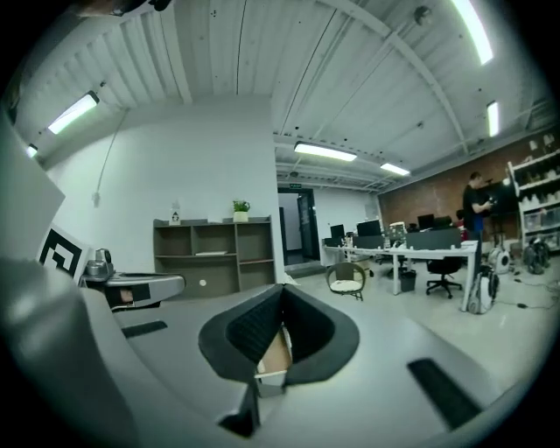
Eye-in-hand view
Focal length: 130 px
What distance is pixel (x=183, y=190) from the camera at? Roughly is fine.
Around 88cm.
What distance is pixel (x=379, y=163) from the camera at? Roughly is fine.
Around 253cm.
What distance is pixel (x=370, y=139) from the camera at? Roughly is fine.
Around 196cm.
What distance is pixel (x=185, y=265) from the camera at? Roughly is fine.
Around 81cm.
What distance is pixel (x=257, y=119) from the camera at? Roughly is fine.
Around 113cm.
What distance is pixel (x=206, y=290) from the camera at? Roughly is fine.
Around 83cm.
